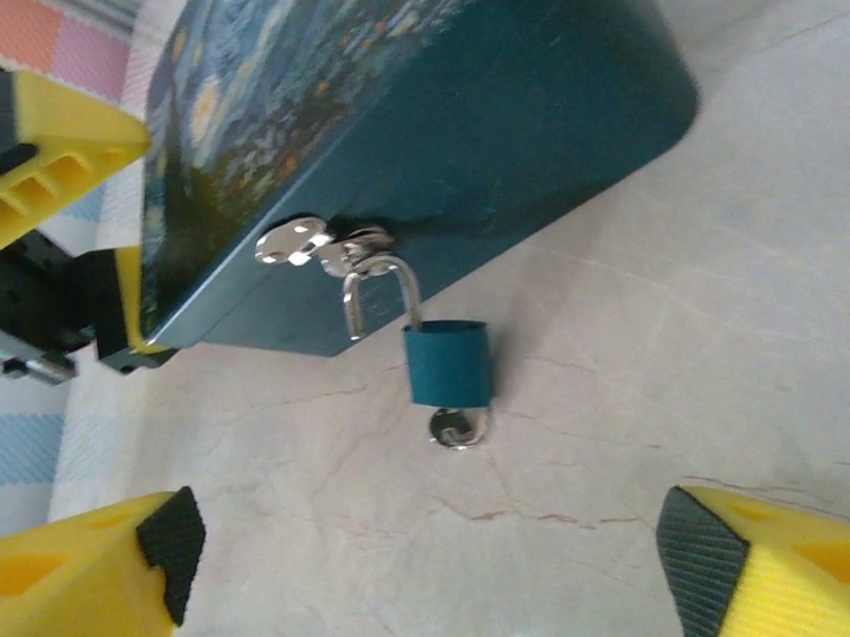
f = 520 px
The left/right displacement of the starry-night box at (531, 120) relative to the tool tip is two centimetres right.
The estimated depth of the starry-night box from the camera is eleven centimetres.
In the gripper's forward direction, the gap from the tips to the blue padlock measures six centimetres.
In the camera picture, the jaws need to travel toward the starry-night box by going up.
